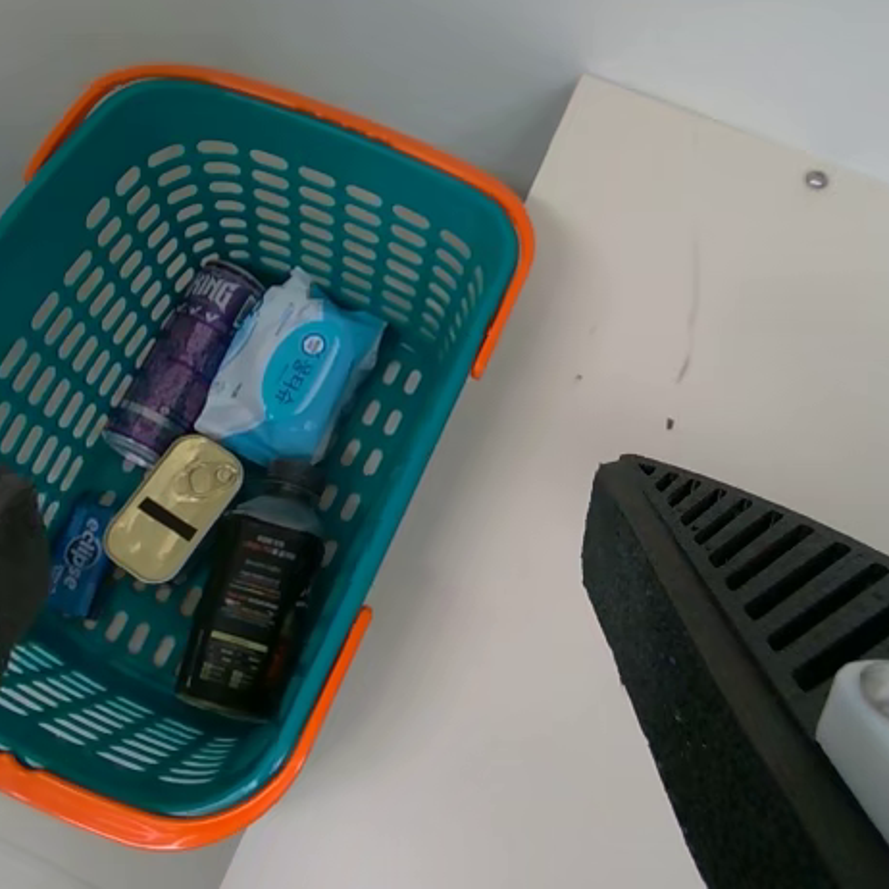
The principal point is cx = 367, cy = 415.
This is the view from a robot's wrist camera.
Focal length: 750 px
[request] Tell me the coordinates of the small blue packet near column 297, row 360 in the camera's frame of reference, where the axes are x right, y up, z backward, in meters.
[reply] (-0.052, 0.040, -0.556)
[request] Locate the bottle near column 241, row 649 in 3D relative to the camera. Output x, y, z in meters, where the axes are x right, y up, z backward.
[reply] (-0.076, -0.141, -0.452)
